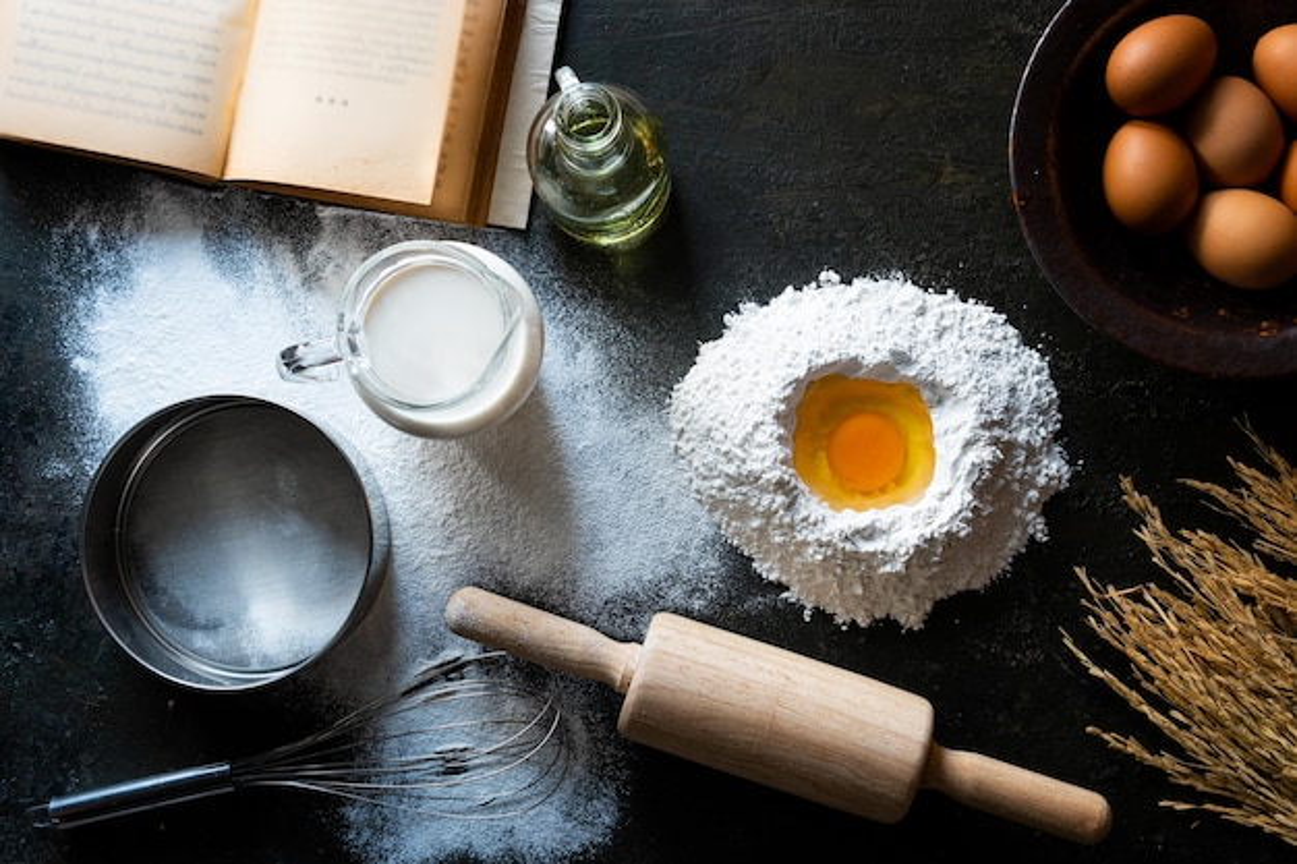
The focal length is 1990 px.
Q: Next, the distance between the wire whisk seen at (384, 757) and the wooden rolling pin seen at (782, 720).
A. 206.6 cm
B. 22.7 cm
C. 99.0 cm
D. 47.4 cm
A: B.
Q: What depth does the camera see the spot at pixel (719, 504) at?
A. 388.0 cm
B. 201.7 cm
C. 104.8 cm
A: C.
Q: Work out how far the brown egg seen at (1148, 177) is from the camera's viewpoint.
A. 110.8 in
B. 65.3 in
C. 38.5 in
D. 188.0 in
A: C.
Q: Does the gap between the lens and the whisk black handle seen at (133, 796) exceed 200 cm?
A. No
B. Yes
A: A.
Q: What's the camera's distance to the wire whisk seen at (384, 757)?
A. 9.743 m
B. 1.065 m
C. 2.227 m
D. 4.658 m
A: B.
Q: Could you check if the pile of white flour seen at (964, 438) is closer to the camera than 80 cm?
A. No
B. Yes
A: A.
